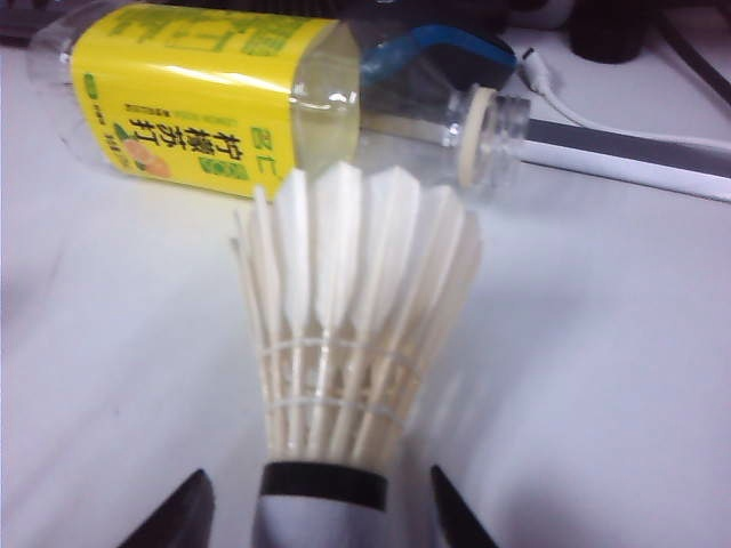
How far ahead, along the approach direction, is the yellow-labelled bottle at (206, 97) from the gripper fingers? 0.106 meters.
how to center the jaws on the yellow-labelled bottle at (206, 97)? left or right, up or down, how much 0.046 meters left; 0.043 meters up.
